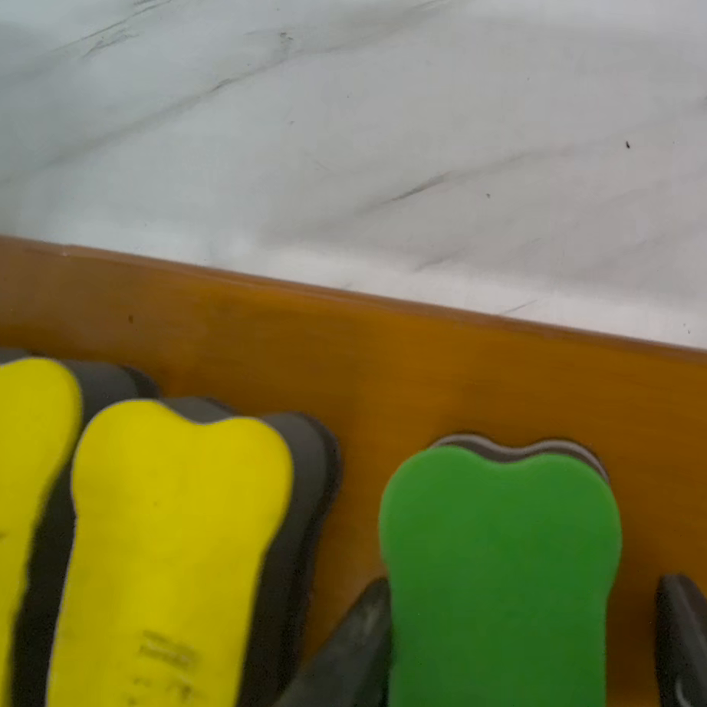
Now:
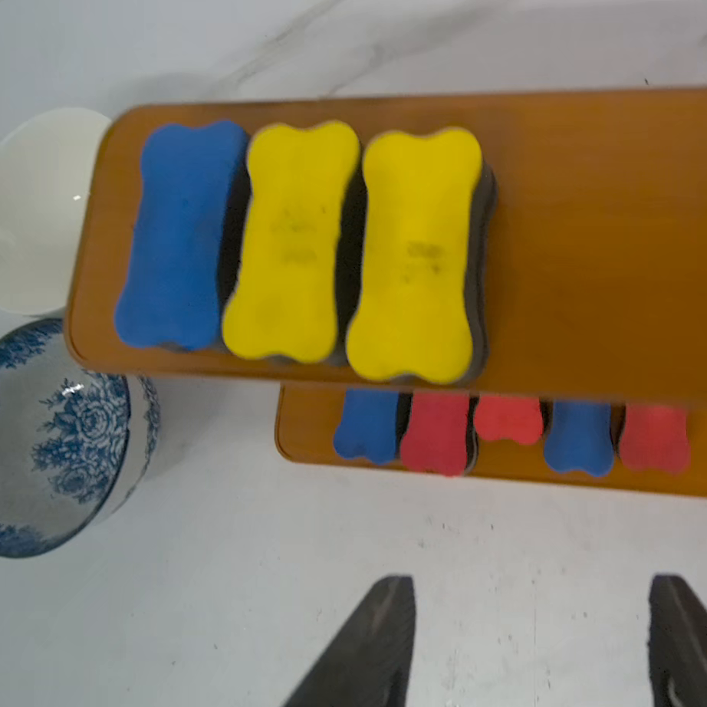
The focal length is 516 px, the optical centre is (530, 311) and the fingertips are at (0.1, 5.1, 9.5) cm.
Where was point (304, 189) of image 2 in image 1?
out of view
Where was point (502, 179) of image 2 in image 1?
[351, 451]
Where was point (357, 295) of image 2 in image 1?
out of view
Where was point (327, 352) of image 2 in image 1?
out of view
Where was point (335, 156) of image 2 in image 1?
[32, 431]
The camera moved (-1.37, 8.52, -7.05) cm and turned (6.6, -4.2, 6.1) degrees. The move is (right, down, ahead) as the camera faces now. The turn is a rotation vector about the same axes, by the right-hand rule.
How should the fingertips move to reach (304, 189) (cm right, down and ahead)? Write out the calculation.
Match in image 1: out of view, so can't triangulate
Depth by eye ≈ 16.1 cm
Right of the camera ≈ -7.1 cm
Down from the camera ≈ -3.6 cm
From the fingertips = (right, down, depth) - fingertips = (-7.1, -3.6, 16.1) - (0.1, 5.1, 9.5) = (-7.2, -8.7, 6.6) cm
Between the fingers? no
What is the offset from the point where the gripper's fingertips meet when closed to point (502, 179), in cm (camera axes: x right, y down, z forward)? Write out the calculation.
Match in image 1: (351, 451)
Lens distortion: small
Corrected for the turn = (351, 451) rotated by (-6.6, 4.2, -6.1) degrees = (405, 530)
Parallax in y = 530 - 179 = 351 px
Pixels from centre = 530 - 311 = 219 px
Depth = (focal length × move down - pixels from centre × move ahead) / parallax = (516 × 8.52 - 219 × (-7.05)) / 351 = (4396.32 - (-1543.95)) / 351 = 5940.27 / 351 = 16.9 cm
Right of the camera ≈ -0.9 cm
Down from the camera ≈ -4.1 cm
From the fingertips = (right, down, depth) - fingertips = (-0.9, -4.1, 16.9) - (0.1, 5.1, 9.5) = (-1.0, -9.2, 7.4) cm
Between the fingers? no
